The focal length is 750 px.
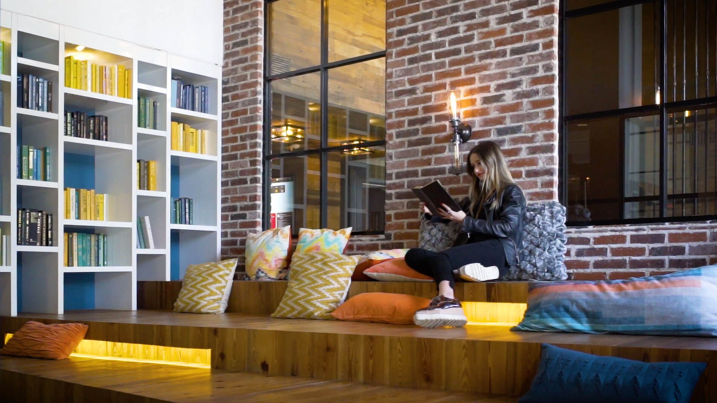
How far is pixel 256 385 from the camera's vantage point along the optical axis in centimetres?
321

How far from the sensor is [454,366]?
3010mm

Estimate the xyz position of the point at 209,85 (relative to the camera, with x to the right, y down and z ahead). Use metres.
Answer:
(-1.27, -0.99, 6.39)

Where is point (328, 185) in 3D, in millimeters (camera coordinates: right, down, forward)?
(-233, -125, 5805)

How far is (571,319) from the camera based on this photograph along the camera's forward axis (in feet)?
10.5

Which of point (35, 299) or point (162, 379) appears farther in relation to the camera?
point (35, 299)

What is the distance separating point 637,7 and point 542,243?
153 centimetres

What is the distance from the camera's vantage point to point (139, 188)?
5.73 metres

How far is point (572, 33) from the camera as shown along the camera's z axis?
4.61 m

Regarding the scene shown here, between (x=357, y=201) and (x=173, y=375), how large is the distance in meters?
2.37

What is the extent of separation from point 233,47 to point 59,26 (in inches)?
61.0

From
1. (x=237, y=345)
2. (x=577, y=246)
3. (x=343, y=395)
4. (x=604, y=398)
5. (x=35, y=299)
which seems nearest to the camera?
(x=604, y=398)

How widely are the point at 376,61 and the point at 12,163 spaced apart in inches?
103

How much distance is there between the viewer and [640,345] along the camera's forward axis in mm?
2678

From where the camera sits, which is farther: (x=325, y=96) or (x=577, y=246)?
(x=325, y=96)

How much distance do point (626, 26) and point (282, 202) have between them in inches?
117

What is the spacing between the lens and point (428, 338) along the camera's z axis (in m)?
3.09

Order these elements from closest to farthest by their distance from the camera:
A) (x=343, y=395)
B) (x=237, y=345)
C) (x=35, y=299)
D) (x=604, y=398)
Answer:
(x=604, y=398), (x=343, y=395), (x=237, y=345), (x=35, y=299)

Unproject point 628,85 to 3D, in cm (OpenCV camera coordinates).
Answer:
(159, -69, 440)

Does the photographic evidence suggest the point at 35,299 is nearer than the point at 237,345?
No

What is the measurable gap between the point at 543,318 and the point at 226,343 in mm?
1548

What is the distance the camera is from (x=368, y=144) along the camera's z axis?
5570 millimetres

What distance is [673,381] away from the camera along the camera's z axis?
2348mm
